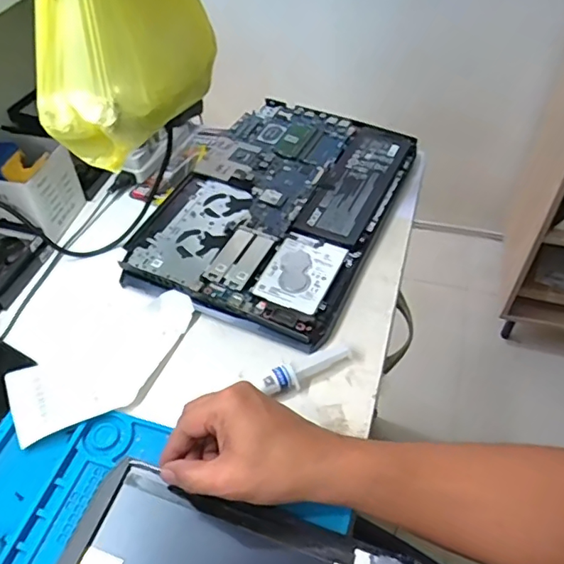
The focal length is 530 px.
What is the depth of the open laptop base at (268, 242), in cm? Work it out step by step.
Edges: (127, 241), (339, 318)
Actual span ≈ 28.0 cm
Span in the image = sqrt((339 - 127)^2 + (318 - 241)^2) = 226 px
Distance = focal length * actual span / span in the image = 530 * 28.0 / 226 = 65.7 cm
